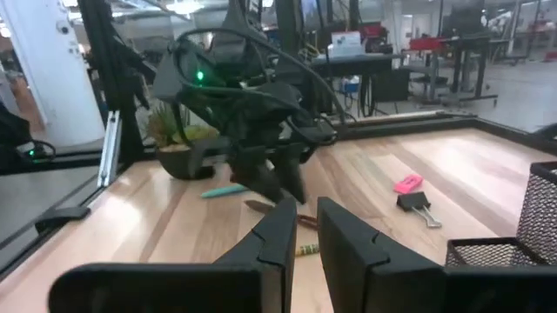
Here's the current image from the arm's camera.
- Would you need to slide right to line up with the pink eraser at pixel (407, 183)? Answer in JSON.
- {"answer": true}
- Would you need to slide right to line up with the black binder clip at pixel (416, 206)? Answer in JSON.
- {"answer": true}
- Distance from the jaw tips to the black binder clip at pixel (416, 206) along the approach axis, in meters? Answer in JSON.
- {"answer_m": 0.195}
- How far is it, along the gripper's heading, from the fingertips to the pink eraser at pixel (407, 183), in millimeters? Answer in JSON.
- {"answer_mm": 256}
